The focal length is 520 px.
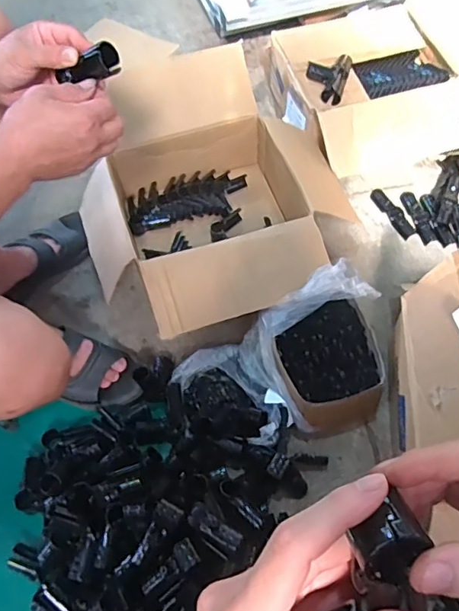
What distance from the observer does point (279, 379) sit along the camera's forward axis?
2.625 feet

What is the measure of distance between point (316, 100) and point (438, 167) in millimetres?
298

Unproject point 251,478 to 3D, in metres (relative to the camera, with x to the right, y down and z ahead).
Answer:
(0.034, 0.265, 0.779)

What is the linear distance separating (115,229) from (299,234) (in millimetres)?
319

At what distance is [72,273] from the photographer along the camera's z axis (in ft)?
3.307

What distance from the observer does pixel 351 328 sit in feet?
2.790

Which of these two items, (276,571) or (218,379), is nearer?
(276,571)

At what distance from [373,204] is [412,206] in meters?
0.077

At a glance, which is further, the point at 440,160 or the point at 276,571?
the point at 440,160

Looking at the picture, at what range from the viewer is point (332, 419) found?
78.7 cm

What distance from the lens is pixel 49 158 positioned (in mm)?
549

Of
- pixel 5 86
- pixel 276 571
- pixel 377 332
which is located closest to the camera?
pixel 276 571

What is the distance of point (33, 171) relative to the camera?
0.547 metres

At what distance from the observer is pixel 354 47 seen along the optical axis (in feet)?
3.685

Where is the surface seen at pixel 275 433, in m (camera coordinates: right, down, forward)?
(0.070, 0.193, 0.776)

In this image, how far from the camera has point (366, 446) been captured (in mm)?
808

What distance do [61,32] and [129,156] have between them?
1.422ft

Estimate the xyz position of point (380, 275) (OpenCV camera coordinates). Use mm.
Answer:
(289, -57, 990)

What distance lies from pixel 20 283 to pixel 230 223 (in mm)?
419

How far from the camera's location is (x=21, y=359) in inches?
18.34

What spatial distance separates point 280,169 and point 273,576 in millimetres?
893

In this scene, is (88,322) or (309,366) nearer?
(309,366)

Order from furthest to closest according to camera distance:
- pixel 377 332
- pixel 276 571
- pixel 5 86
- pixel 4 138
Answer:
pixel 377 332
pixel 5 86
pixel 4 138
pixel 276 571
